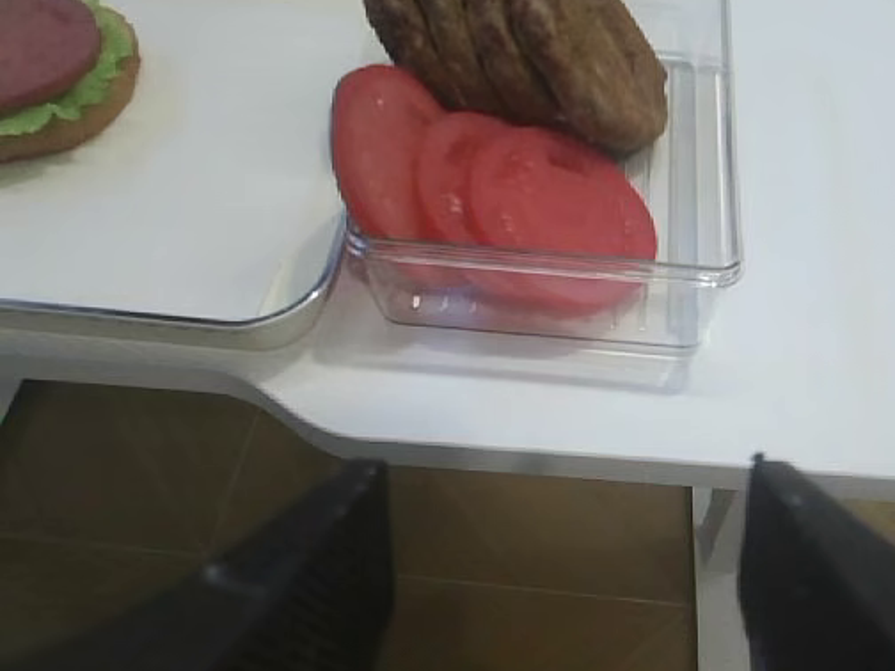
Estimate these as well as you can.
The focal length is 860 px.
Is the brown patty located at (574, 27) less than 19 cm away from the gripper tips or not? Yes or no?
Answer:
No.
